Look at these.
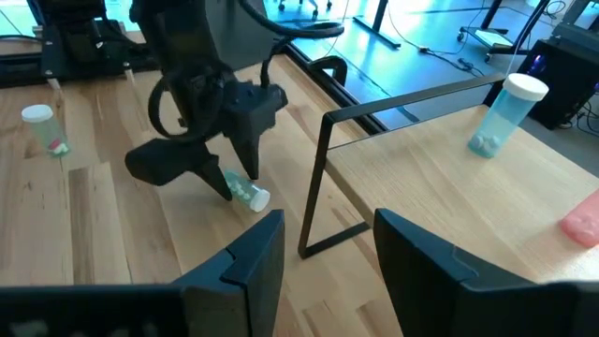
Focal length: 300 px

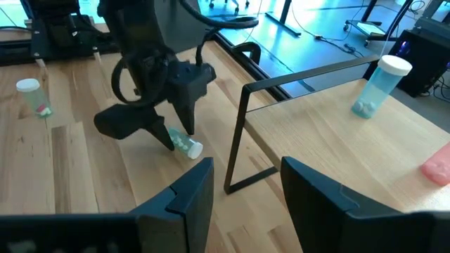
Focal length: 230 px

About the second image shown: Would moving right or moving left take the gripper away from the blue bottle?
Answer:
Left.
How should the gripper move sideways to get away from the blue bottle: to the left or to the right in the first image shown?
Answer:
Left.
